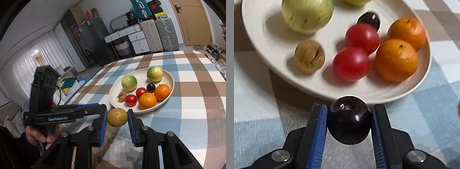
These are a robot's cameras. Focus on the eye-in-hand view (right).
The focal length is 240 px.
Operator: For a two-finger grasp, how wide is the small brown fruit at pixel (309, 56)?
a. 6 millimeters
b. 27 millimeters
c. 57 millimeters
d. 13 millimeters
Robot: b. 27 millimeters
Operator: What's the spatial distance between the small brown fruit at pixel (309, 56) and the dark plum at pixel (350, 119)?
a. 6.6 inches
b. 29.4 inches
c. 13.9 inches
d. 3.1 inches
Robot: d. 3.1 inches
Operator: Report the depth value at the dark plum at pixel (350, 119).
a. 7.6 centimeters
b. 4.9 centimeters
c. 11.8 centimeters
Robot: c. 11.8 centimeters
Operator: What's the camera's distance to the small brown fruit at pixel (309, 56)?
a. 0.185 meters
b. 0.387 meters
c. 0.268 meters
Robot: a. 0.185 meters
